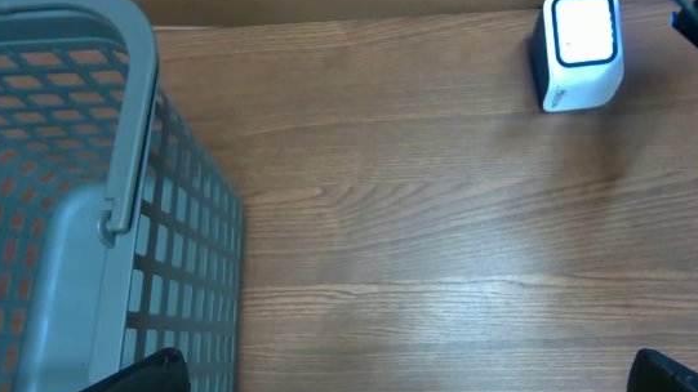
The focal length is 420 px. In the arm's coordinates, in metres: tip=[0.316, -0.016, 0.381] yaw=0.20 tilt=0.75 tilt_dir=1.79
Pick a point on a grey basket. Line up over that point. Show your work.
Grey basket: pixel (116, 228)
Where the gripper would land: (405, 355)
Offset right in the picture ~ -0.156 m
Offset up in the picture ~ 0.066 m
Picture right, in the arm's axes = (cos(yaw), sin(yaw)) = (cos(0.20), sin(0.20)) = (0.980, 0.199)
Picture up, in the arm's axes = (-sin(yaw), cos(yaw)) = (-0.199, 0.980)
Move = offset right * picture right + offset up * picture up = -0.156 * (0.980, 0.199) + 0.066 * (-0.199, 0.980) = (-0.166, 0.034) m
New position = tip + move = (0.316, -0.016) + (-0.166, 0.034) = (0.150, 0.018) m
Distance to move = sqrt((-0.166)**2 + 0.034**2) = 0.169 m
Lined up before the move (within 0.02 m)? 0.169 >= 0.02, so no
